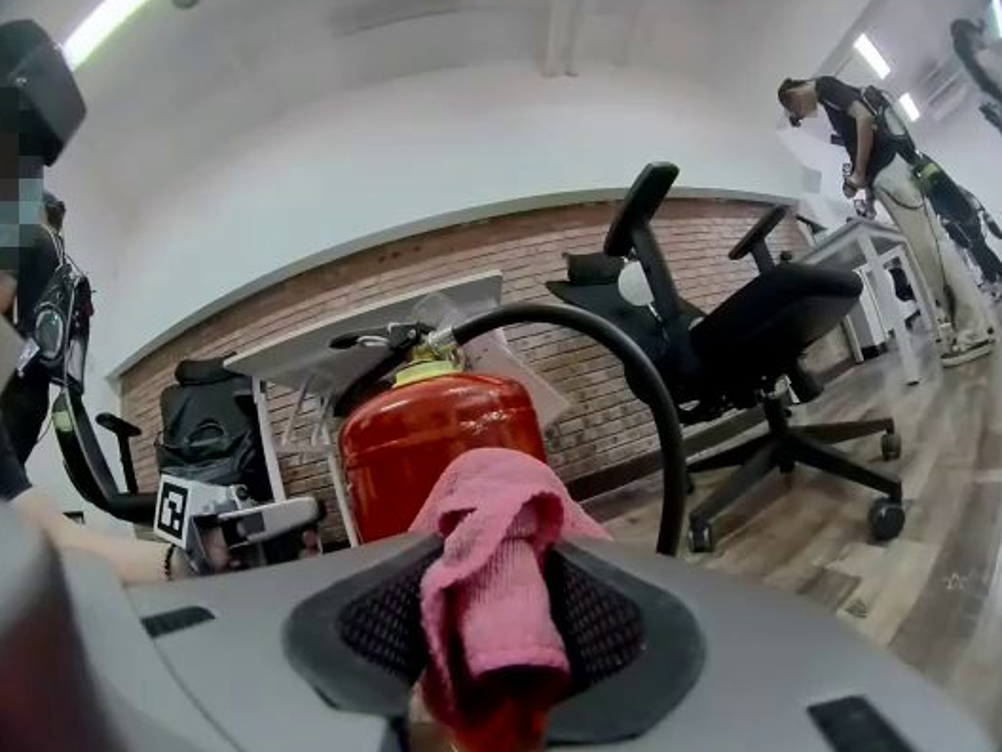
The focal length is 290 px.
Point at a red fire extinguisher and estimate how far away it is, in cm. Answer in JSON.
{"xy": [441, 411], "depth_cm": 13.3}
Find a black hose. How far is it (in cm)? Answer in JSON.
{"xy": [585, 323], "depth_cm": 15.9}
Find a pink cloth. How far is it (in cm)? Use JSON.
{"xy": [500, 509], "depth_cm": 9.5}
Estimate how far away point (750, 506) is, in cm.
55.1
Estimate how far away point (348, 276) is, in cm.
132.8
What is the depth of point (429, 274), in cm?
132.9
